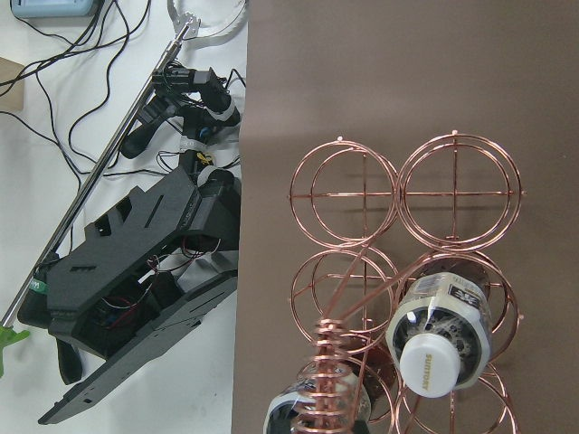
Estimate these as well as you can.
- What is the depth value of the point at (527, 242)? A rough figure will do.
- I'd estimate 41 cm.
- What depth does the camera see the point at (30, 175) at? A rough figure will do.
- Roughly 82 cm.
- I'm trying to tell which is farther from the camera, the point at (128, 334) or the point at (334, 241).
- The more distant is the point at (128, 334).
